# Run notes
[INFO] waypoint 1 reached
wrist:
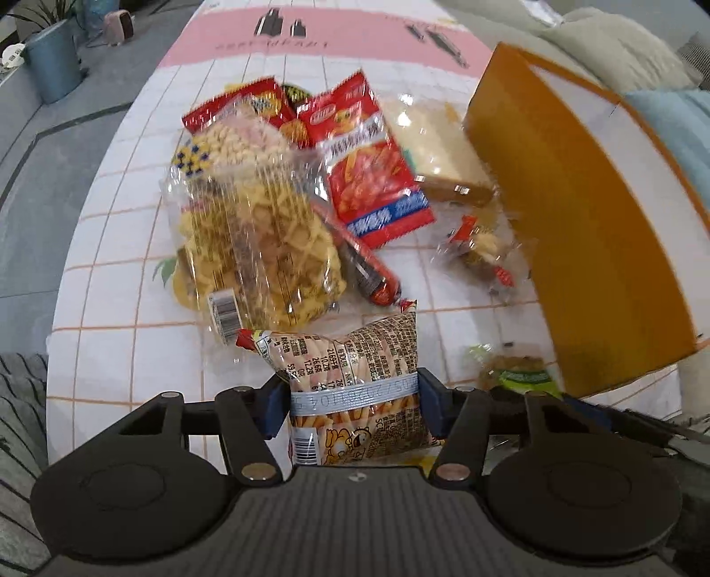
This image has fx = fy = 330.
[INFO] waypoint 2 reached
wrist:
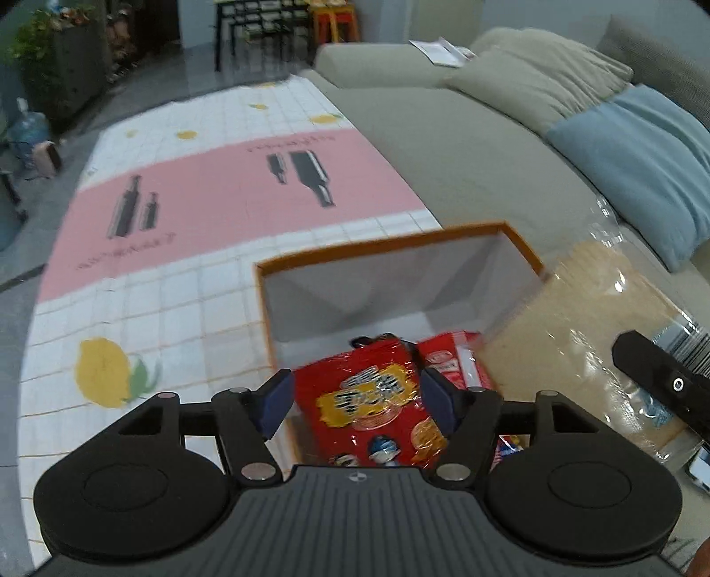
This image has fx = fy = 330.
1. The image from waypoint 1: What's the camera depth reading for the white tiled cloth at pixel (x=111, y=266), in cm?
18.4
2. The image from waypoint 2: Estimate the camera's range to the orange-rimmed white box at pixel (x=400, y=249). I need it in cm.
24.6
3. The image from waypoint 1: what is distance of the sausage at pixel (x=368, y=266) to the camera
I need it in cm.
18.7
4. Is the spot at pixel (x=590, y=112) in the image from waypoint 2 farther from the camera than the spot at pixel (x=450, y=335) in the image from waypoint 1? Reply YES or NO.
YES
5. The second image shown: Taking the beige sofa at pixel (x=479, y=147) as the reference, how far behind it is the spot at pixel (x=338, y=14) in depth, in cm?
130.9
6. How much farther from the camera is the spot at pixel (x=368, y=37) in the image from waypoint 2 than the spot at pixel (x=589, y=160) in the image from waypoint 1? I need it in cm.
183.3
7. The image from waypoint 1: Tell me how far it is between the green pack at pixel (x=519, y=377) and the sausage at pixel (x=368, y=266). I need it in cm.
11.0
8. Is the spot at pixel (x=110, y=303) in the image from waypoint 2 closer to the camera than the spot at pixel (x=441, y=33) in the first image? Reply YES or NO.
YES
